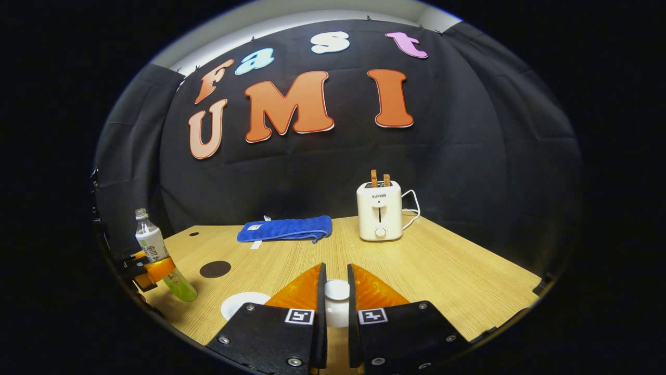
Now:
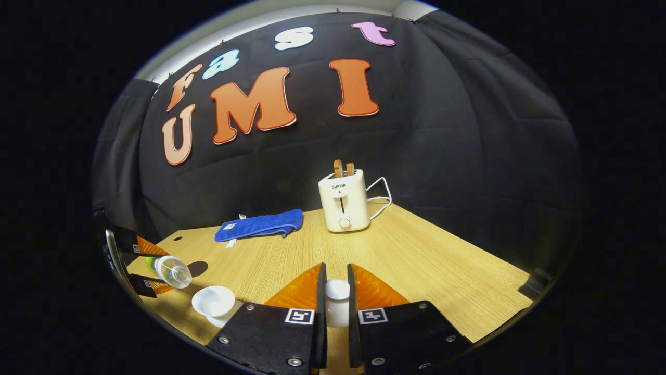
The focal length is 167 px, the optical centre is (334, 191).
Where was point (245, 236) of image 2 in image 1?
[272, 238]
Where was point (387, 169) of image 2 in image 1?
[416, 182]
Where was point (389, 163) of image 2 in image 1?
[419, 176]
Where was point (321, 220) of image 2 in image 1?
[352, 228]
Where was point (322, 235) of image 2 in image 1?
[355, 242]
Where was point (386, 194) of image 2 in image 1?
[414, 206]
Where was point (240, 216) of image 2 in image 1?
[265, 218]
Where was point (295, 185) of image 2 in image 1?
[327, 191]
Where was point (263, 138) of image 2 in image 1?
[298, 141]
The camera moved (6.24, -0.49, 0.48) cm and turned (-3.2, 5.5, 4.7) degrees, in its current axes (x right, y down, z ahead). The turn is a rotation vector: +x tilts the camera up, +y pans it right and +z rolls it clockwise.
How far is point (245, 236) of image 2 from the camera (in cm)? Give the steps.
In image 1: (272, 238)
Lens distortion: too large to triangulate
Estimated depth ≈ 50.4 cm
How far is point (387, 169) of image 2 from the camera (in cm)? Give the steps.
In image 1: (416, 182)
Lens distortion: too large to triangulate
Estimated depth ≈ 67.7 cm
